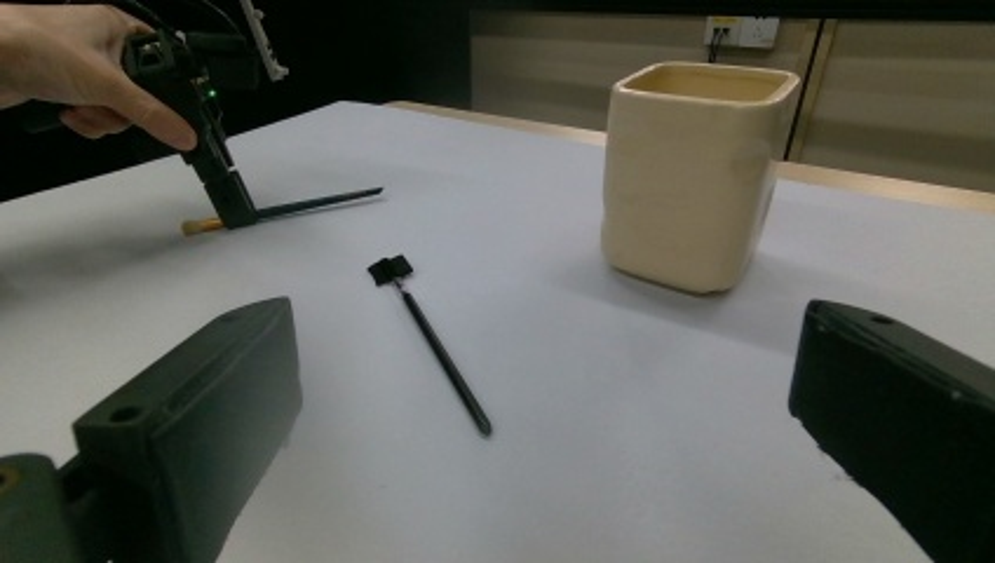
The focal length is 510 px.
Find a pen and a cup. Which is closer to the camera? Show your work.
Pen: at (315, 202), depth ≈ 41.6 cm
Cup: at (695, 177), depth ≈ 25.2 cm
Compare the depths: 25.2 < 41.6
Closer: cup
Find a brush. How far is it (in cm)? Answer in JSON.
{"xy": [428, 338], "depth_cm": 27.0}
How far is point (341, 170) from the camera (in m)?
0.492
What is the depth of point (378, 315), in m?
0.295
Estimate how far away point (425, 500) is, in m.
0.194
